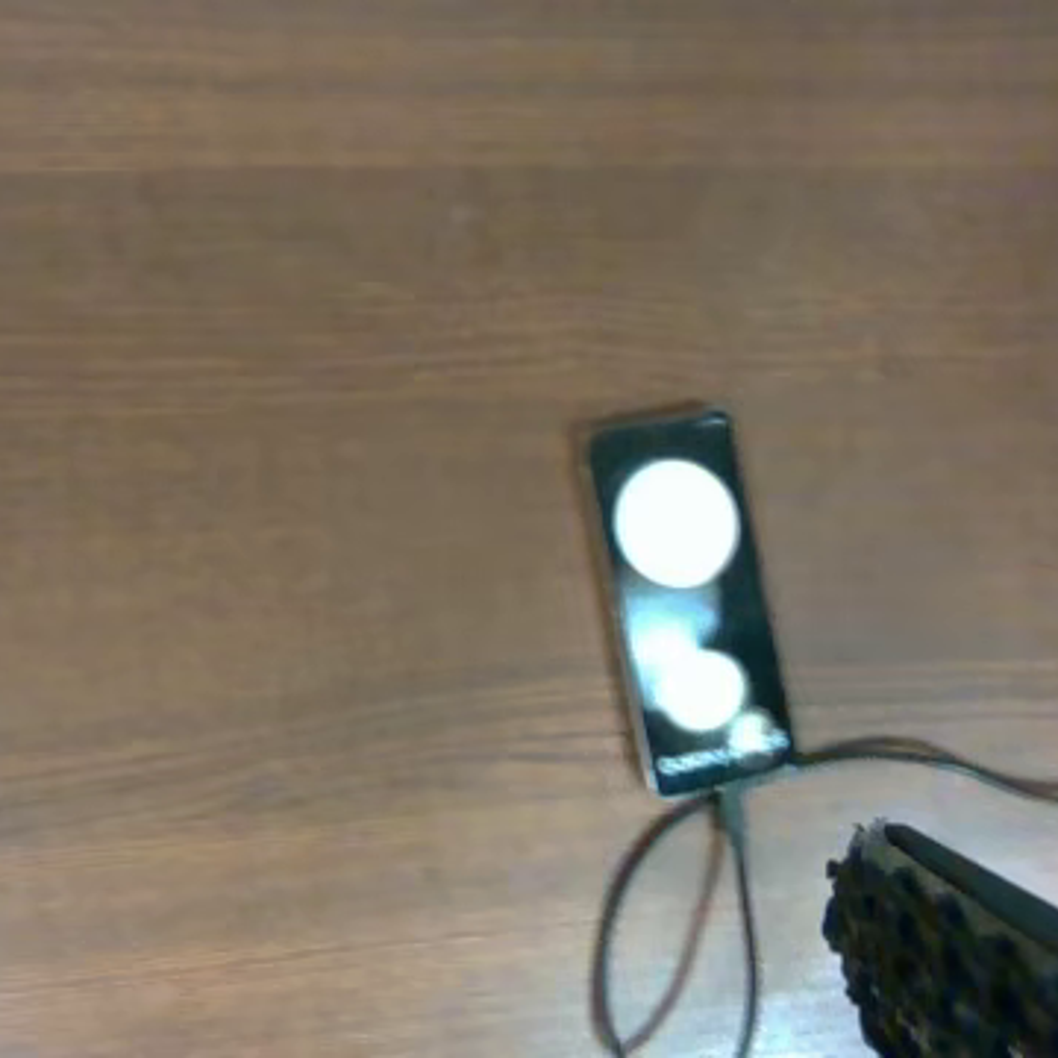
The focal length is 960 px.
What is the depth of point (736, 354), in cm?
44.3
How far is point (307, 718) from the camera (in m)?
0.404
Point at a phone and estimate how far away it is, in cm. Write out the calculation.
Pixel: (680, 562)
Edges: (650, 416), (721, 782)
Apparent size = sqrt((721 - 650)^2 + (782 - 416)^2) = 373 px
Physical size ≈ 16.5 cm
Distance from the camera = focal length * physical size / apparent size = 960 * 16.5 / 373 = 42.5 cm
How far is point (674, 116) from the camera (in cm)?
44.6
